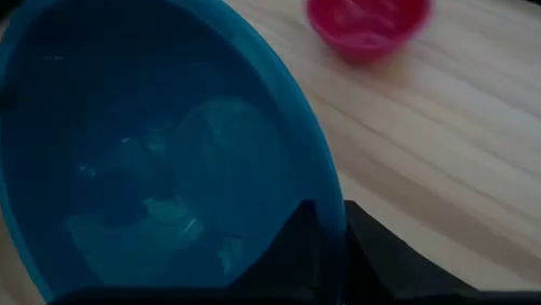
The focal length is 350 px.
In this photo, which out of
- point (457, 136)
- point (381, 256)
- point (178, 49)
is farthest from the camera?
point (457, 136)

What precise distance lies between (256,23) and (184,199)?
296 mm

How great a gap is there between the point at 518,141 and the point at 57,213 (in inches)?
13.11

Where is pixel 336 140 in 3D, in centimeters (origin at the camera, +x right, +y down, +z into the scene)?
(6.1, -1.1, 31.6)

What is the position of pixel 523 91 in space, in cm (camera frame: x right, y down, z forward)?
(23.2, -5.6, 30.3)

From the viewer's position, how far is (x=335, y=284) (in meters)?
0.09

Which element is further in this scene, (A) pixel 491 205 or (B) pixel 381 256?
(A) pixel 491 205

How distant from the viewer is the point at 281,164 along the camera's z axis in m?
0.13

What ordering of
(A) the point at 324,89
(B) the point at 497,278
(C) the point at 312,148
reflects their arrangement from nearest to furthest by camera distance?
(C) the point at 312,148, (B) the point at 497,278, (A) the point at 324,89

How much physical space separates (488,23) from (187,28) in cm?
34.6

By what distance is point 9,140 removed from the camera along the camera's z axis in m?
0.15

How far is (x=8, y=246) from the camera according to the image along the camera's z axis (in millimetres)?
328

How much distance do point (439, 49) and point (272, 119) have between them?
0.29 metres

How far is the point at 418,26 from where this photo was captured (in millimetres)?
298

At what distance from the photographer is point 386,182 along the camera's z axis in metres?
0.29

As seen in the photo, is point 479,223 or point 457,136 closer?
point 479,223

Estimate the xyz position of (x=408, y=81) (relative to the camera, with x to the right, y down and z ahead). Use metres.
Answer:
(0.134, -0.069, 0.330)

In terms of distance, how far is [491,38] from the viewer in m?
0.33

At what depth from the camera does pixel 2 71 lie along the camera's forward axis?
0.454 ft

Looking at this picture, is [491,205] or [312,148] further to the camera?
[491,205]

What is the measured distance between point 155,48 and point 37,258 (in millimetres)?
101

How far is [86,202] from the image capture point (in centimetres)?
16.0

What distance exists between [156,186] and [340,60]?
256mm
